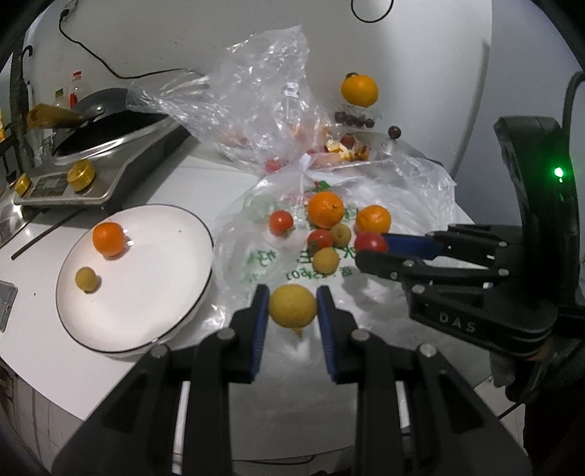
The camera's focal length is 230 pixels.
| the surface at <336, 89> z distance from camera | 54.8 cm. |
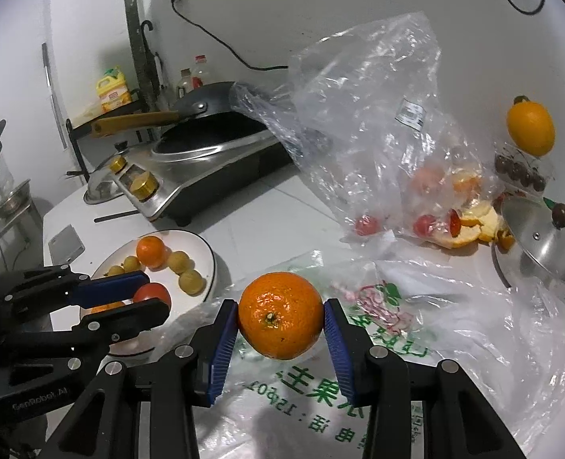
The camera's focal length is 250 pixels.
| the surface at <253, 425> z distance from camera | 14.0 cm. |
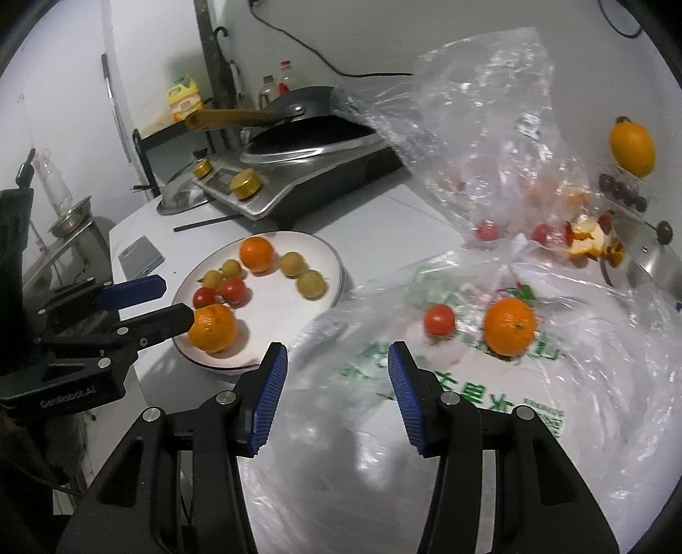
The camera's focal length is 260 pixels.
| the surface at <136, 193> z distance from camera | 107.2 cm. |
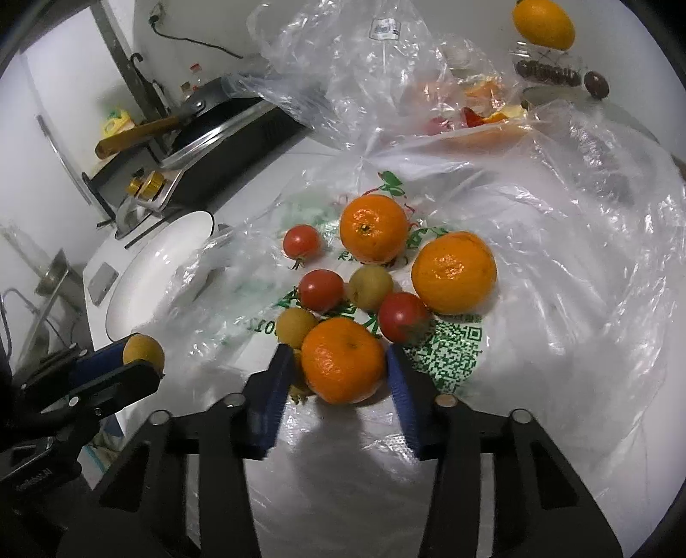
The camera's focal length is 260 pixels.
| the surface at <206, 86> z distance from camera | 39.4 cm. |
